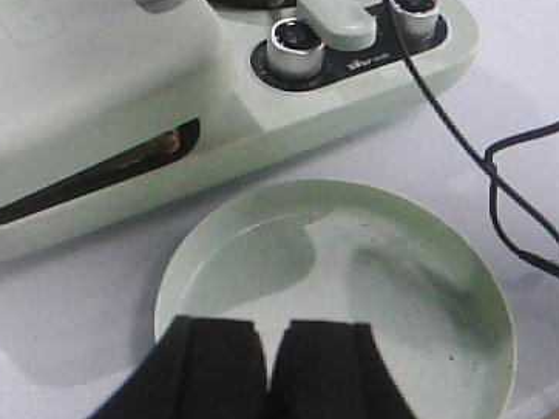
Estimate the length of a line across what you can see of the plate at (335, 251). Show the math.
Physical size ~ 18.3 cm
Opposite edges: (193, 229), (515, 370)
Size in pixels = sqrt((515 - 193)**2 + (370 - 229)**2) = 352 px
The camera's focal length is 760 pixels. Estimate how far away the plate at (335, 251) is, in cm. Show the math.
Distance = focal length * physical size / size in pixels = 760 * 18.3 / 352 = 39.5 cm
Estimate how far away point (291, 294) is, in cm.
41.6
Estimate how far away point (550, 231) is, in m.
0.461
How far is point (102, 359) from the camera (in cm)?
39.0
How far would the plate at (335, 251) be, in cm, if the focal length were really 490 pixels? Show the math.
Distance = focal length * physical size / size in pixels = 490 * 18.3 / 352 = 25.5 cm
